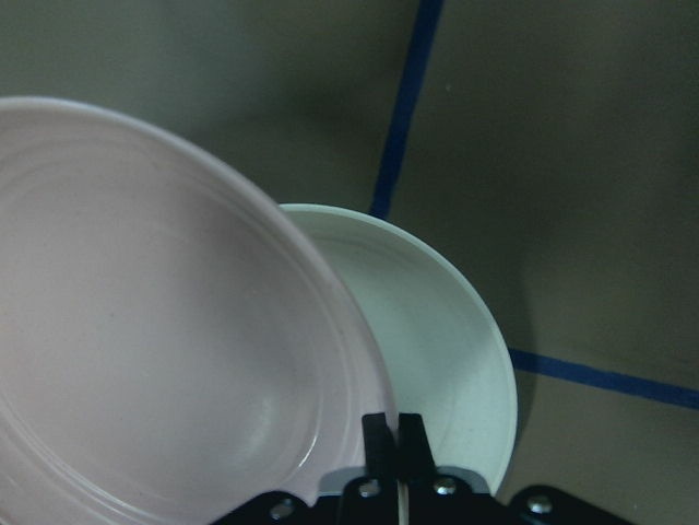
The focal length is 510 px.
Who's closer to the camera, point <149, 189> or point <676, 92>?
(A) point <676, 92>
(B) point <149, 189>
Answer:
B
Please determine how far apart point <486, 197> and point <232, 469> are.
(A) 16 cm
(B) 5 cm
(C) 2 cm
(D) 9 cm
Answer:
A
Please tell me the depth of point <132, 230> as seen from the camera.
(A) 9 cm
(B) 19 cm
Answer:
B
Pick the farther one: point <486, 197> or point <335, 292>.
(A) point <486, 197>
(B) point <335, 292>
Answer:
A
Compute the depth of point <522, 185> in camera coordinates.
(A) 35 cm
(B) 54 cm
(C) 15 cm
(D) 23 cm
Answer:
D
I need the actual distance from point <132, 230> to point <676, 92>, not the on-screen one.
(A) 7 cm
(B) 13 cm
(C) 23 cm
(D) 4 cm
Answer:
C
